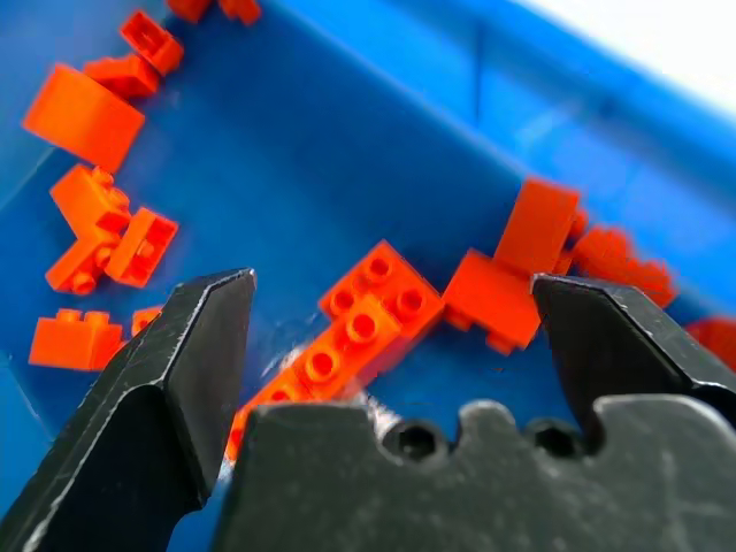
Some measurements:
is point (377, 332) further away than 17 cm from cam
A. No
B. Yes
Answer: A
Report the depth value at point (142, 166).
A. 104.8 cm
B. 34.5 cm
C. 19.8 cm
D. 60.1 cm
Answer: C
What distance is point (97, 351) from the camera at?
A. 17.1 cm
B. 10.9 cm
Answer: A
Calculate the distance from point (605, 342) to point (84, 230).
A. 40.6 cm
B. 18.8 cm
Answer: B
